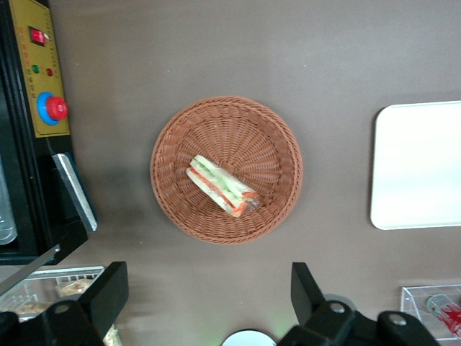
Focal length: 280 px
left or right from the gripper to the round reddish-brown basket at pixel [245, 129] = right
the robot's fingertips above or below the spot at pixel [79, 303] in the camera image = above
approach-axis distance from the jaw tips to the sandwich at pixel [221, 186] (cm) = 34.4
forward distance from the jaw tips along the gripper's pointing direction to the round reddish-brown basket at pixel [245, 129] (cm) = 41.1
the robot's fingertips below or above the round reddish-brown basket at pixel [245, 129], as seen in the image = below
